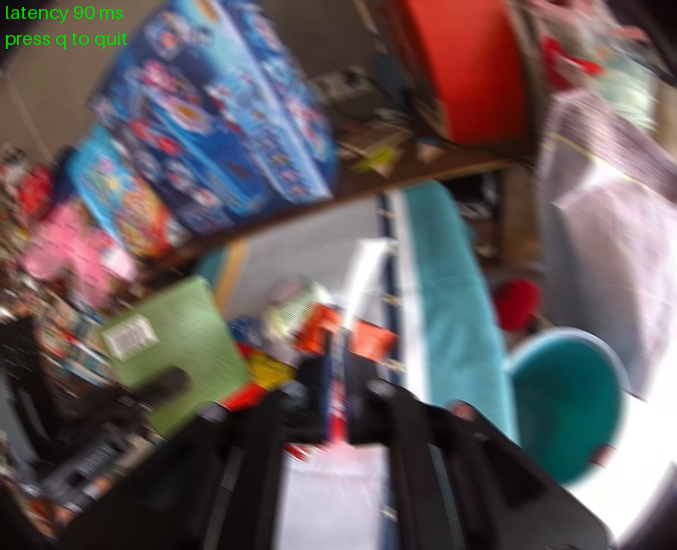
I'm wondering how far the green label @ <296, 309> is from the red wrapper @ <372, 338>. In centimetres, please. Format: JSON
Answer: {"answer_cm": 10.7}
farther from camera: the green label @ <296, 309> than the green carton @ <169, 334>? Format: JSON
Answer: {"answer": true}
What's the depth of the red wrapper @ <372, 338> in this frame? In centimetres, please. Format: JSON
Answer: {"answer_cm": 30.0}
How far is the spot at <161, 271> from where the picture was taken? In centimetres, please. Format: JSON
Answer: {"answer_cm": 68.9}
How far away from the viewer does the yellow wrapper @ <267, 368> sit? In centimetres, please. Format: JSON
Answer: {"answer_cm": 25.3}
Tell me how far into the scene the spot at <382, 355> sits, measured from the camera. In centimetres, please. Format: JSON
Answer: {"answer_cm": 30.4}
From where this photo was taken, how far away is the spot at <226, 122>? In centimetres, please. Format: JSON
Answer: {"answer_cm": 37.9}
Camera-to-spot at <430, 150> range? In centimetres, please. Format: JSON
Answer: {"answer_cm": 48.5}
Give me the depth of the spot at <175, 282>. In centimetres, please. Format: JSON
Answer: {"answer_cm": 90.0}
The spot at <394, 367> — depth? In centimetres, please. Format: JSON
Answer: {"answer_cm": 28.9}
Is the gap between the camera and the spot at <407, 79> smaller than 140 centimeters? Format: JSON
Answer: {"answer": true}
